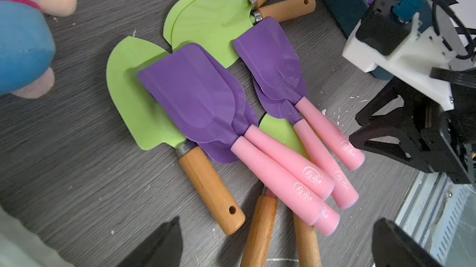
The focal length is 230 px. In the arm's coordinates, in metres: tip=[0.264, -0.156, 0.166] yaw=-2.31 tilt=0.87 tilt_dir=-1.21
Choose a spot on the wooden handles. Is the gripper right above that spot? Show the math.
Wooden handles: at (211, 191)
Spot straight below the gripper: (203, 203)
Gap right in the image ≈ 0.005 m
Gap up in the image ≈ 0.008 m
Image right, in the arm's axes = (cos(yaw), sin(yaw)) = (cos(-2.31), sin(-2.31)) = (-0.674, -0.739)
Image up, in the arm's axes = (-sin(yaw), cos(yaw)) = (0.739, -0.674)
Move = gap right × image right + gap up × image up = 0.005 × (-0.674, -0.739) + 0.008 × (0.739, -0.674) = (0.003, -0.009) m
Goal = tip + move = (0.264, -0.156) + (0.003, -0.009) = (0.267, -0.165) m
Distance to move = √(0.003² + (-0.009)²) = 0.009 m
Lined up (within 0.02 m)? 0.009 < 0.02, so yes
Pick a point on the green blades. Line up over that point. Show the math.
Green blades: at (135, 91)
Spot straight below the gripper: (203, 203)
Gap right in the image ≈ -0.065 m
Gap up in the image ≈ 0.087 m
Image right, in the arm's axes = (cos(yaw), sin(yaw)) = (cos(-2.31), sin(-2.31)) = (-0.674, -0.739)
Image up, in the arm's axes = (-sin(yaw), cos(yaw)) = (0.739, -0.674)
Move = gap right × image right + gap up × image up = -0.065 × (-0.674, -0.739) + 0.087 × (0.739, -0.674) = (0.108, -0.011) m
Goal = tip + move = (0.264, -0.156) + (0.108, -0.011) = (0.372, -0.167) m
Distance to move = √(0.108² + (-0.011)²) = 0.109 m
Already lined up (within 0.02 m)? 0.109 ≥ 0.02, so no
